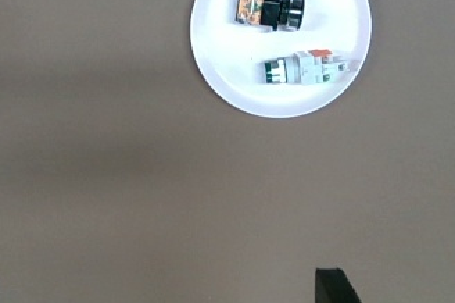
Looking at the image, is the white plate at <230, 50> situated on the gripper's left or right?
right
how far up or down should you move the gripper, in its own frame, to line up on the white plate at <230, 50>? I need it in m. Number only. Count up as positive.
0.048
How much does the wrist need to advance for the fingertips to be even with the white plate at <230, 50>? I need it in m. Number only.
0.410
